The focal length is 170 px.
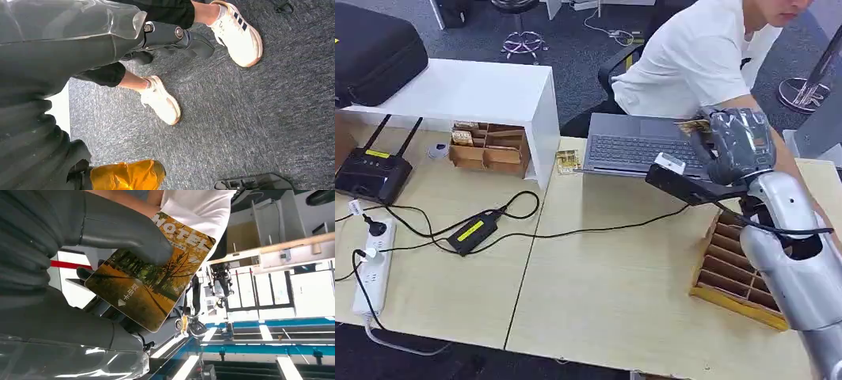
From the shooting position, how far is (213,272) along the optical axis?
13.899ft

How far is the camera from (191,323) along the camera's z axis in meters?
2.051
